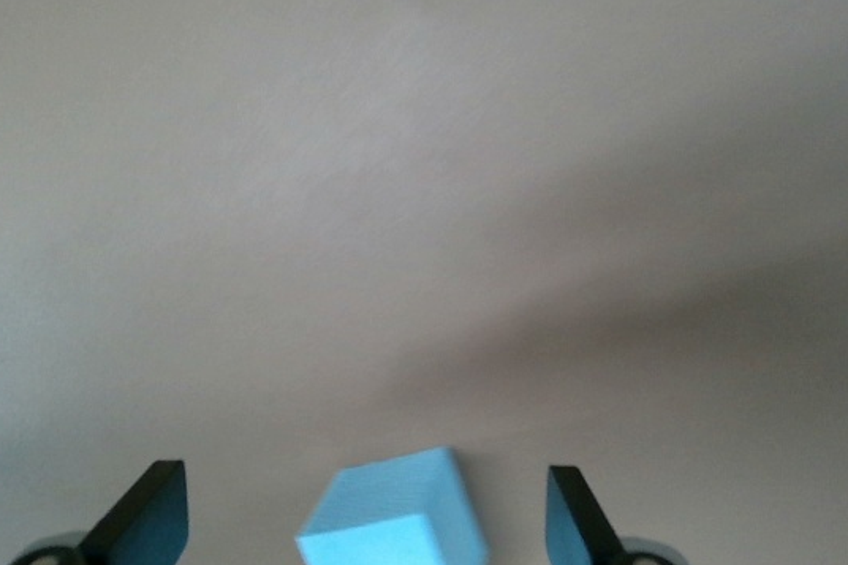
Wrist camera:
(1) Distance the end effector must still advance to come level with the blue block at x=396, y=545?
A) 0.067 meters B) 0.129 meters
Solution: A
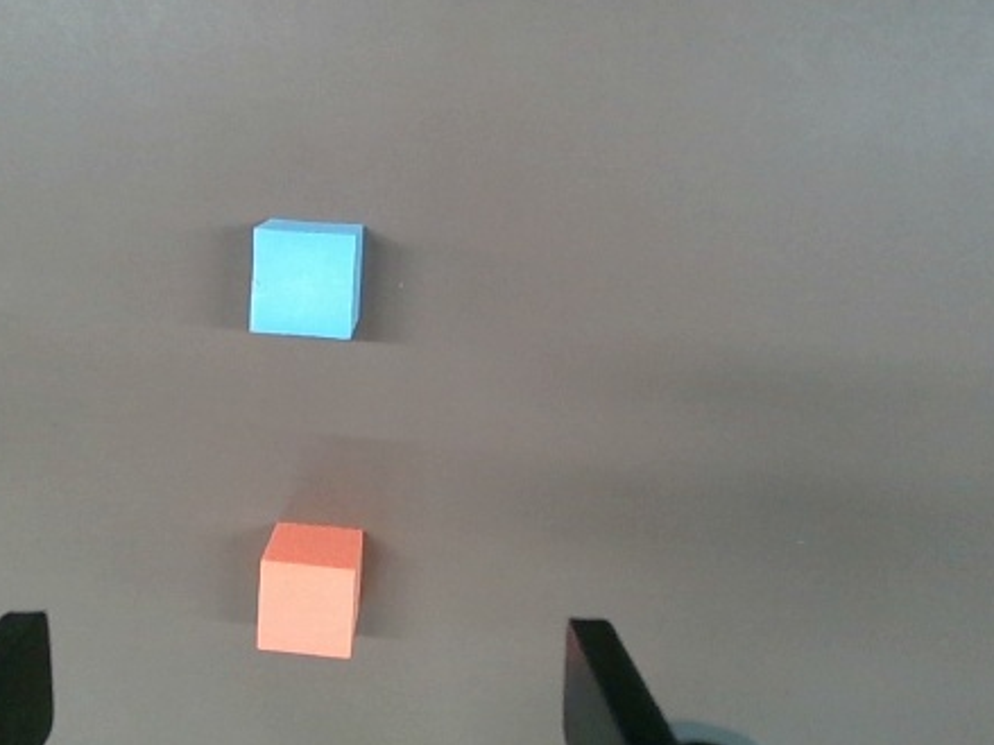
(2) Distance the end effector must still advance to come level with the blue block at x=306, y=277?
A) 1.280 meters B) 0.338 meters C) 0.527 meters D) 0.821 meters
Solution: B
